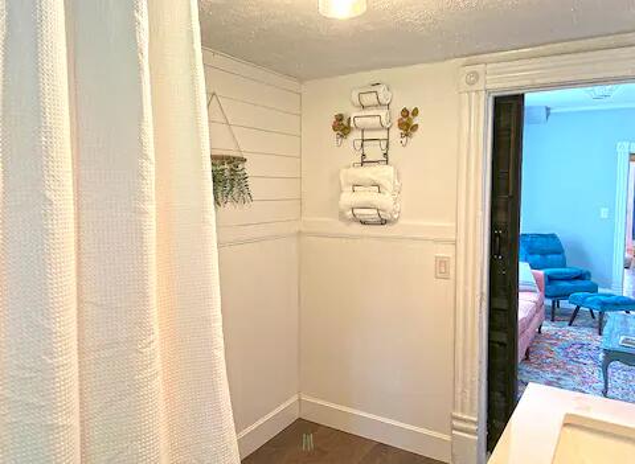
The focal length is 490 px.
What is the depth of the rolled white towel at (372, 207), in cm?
257.8
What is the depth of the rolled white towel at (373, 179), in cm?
257.0
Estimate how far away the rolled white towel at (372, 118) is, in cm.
258.2
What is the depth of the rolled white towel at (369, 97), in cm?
256.2
